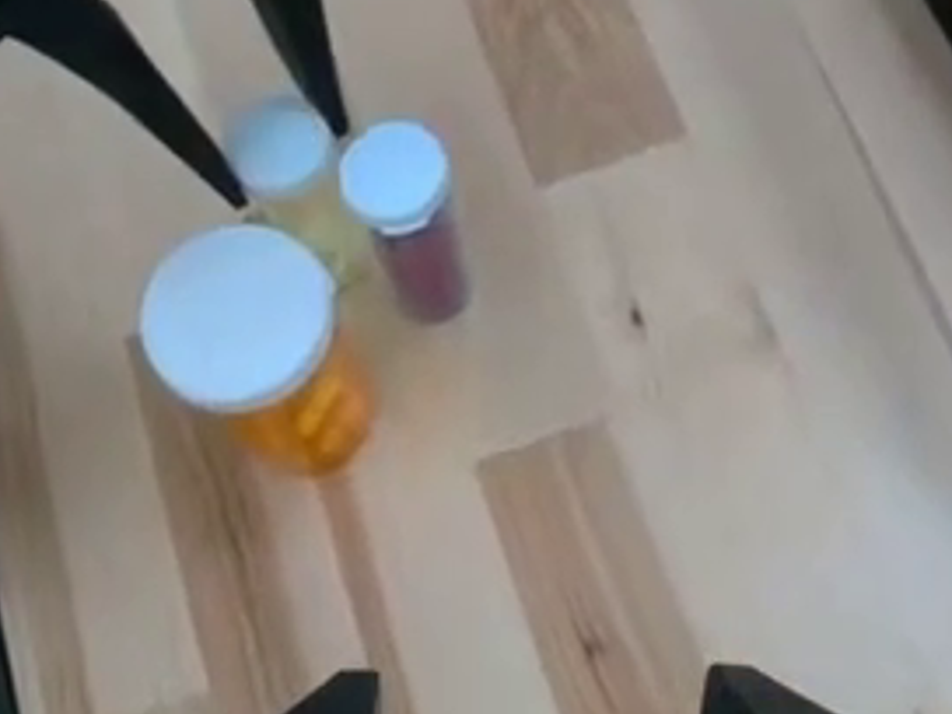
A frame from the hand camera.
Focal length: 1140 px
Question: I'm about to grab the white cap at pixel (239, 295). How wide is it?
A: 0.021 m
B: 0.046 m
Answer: B: 0.046 m

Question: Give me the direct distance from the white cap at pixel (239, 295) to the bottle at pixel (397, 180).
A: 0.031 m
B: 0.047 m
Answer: B: 0.047 m

